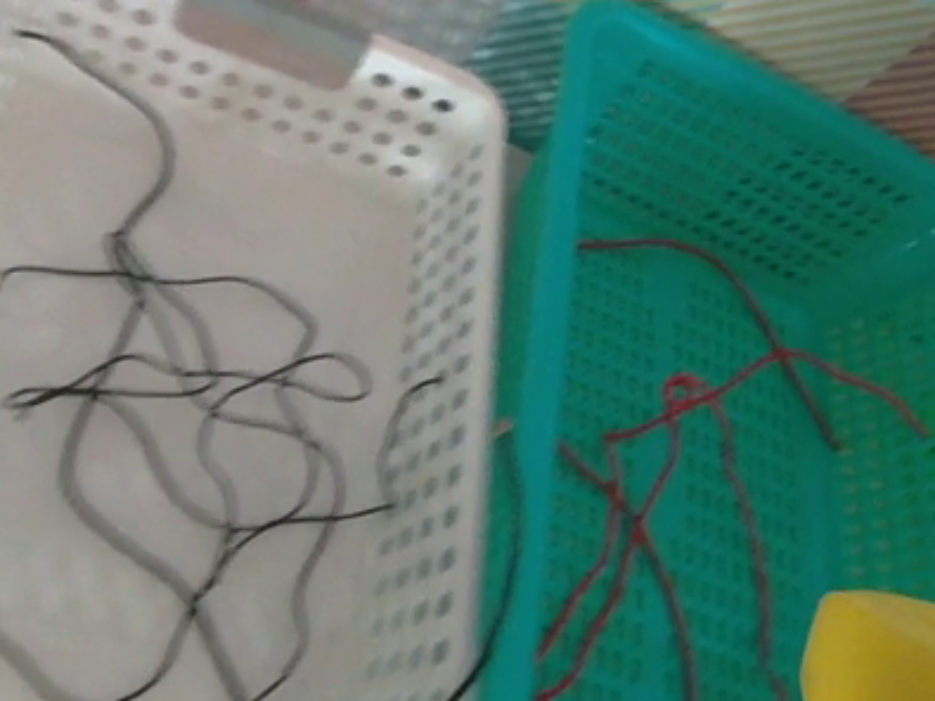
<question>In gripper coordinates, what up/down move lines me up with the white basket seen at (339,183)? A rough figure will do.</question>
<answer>8 centimetres down</answer>
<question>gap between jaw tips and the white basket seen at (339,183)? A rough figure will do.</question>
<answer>36 centimetres</answer>
